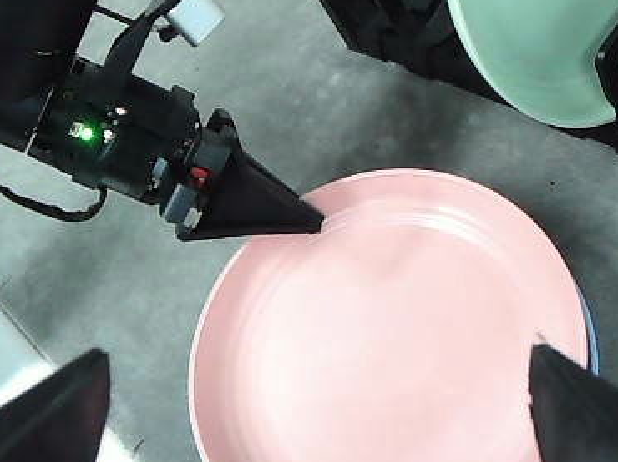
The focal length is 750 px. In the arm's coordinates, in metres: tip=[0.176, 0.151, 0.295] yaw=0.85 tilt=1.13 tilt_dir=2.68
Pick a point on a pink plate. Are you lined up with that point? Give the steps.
Pink plate: at (390, 362)
Spot straight below the gripper: below the picture
Gap right in the picture ≈ -0.087 m
Gap up in the picture ≈ 0.134 m
Picture right, in the arm's axes = (cos(yaw), sin(yaw)) = (cos(0.85), sin(0.85)) = (0.660, 0.751)
Picture up, in the arm's axes = (-sin(yaw), cos(yaw)) = (-0.751, 0.660)
Move = gap right * picture right + gap up * picture up = -0.087 * (0.660, 0.751) + 0.134 * (-0.751, 0.660) = (-0.158, 0.023) m
Goal = tip + move = (0.176, 0.151) + (-0.158, 0.023) = (0.018, 0.174) m
Length of the move = sqrt((-0.158)^2 + 0.023^2) = 0.160 m
Lined up (within 0.02 m)? 0.160 >= 0.02, so no
